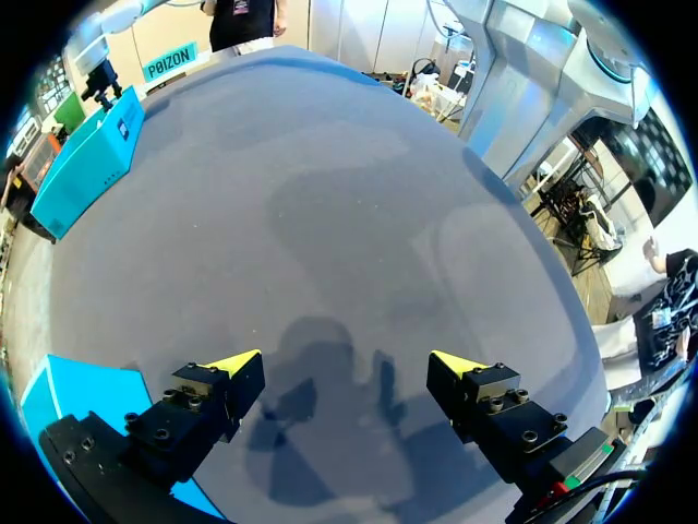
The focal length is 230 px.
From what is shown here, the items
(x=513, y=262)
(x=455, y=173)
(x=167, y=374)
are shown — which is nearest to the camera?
(x=167, y=374)

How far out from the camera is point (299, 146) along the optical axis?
1.052 ft

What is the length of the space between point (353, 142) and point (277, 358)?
12.91 inches

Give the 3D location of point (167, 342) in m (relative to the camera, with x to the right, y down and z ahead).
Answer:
(-0.202, 0.084, 0.191)

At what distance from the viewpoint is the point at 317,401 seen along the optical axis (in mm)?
191

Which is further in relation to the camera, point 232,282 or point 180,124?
point 180,124

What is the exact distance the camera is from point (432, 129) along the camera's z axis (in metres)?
0.383

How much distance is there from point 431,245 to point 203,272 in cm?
27.4

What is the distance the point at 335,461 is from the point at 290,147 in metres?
0.412

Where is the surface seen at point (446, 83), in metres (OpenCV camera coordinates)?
(1.124, -2.073, 1.800)

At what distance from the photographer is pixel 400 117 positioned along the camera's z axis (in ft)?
1.274

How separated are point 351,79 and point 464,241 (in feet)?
1.694

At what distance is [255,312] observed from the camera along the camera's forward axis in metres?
0.219

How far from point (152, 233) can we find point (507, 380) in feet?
1.289

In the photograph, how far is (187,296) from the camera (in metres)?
0.215

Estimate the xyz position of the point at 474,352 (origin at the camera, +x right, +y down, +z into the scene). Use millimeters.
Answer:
(146, 96, 221)

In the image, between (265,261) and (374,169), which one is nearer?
(265,261)

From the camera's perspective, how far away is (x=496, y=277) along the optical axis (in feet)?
0.858

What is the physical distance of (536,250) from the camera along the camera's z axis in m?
0.291

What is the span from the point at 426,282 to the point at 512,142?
0.635 metres

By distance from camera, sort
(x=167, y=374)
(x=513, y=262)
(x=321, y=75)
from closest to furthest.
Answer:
(x=167, y=374), (x=513, y=262), (x=321, y=75)

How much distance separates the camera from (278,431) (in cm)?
17.3

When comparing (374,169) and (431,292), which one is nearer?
(431,292)
